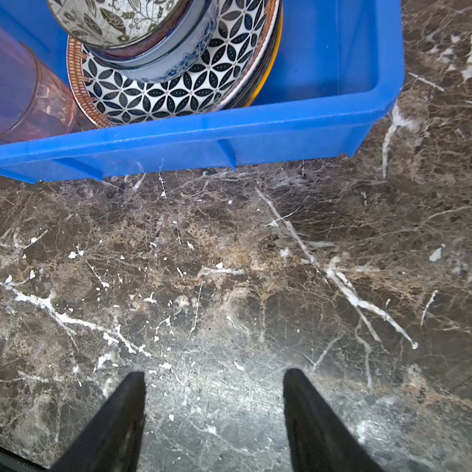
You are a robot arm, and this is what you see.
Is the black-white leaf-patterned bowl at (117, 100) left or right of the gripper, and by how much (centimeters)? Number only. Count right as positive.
-9.3
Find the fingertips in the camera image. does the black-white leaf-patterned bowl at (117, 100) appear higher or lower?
higher
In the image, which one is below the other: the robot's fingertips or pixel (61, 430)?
pixel (61, 430)
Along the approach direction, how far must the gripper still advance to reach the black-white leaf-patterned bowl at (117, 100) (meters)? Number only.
0.227
